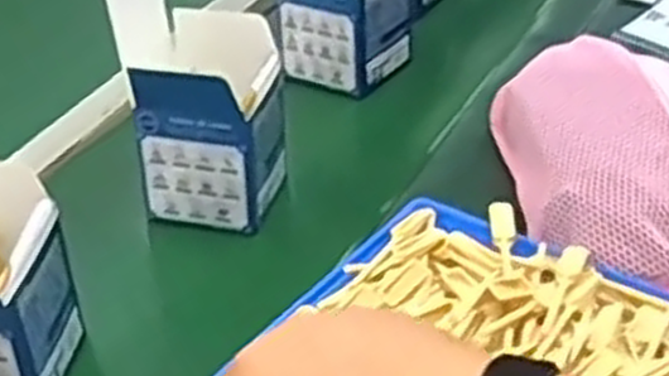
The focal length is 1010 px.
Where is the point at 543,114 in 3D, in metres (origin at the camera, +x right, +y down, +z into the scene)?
(0.137, -0.048, 0.699)

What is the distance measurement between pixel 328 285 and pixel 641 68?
0.919 ft

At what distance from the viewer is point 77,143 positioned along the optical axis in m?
0.81

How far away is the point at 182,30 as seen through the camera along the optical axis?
0.70 m

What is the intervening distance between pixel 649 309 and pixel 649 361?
0.06m

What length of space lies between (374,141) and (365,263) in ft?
1.12

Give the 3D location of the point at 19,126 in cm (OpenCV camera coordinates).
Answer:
(-48.1, -9.5, 150.1)

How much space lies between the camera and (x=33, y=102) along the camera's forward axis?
1502mm

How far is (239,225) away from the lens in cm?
68.1

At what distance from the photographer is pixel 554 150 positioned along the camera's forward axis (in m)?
0.67

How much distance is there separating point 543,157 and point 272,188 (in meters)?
0.18

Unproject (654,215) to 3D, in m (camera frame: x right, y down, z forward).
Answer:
(0.173, 0.016, 0.580)

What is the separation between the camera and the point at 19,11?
4.775 ft

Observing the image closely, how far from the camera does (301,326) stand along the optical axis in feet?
1.19

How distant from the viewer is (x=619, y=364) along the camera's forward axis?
0.50 metres

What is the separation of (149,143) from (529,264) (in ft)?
0.84

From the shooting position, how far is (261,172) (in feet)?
2.25

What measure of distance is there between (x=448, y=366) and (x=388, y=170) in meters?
0.58
